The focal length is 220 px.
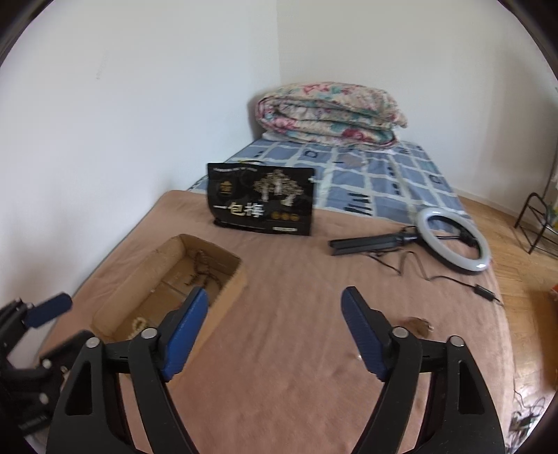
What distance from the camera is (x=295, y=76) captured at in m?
1.172

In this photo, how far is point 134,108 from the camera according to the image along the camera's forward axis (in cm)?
41.1

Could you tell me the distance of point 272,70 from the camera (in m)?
1.091

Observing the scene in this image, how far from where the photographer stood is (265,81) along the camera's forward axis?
105.0 cm

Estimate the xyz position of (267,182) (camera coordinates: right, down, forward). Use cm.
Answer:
(-1.4, -10.0, 42.1)

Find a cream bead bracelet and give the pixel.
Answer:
(138,323)

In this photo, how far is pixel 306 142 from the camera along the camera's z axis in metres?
1.005

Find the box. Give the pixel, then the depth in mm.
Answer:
(230, 293), 318 mm

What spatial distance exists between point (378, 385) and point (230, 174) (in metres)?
0.461

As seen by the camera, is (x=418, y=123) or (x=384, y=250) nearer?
(x=384, y=250)

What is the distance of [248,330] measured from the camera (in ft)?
1.006

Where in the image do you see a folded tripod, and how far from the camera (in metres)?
[450, 243], 0.413 metres

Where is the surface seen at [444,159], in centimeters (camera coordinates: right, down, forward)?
(123.2, -52.5, 112.7)

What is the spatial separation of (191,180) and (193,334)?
73.1 cm

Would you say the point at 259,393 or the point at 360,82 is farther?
the point at 360,82

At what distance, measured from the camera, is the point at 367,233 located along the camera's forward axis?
0.458m

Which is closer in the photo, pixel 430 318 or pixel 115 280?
pixel 430 318

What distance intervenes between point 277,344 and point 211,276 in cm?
17.3

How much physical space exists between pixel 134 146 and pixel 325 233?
54.7 cm

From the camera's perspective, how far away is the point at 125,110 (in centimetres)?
38.7
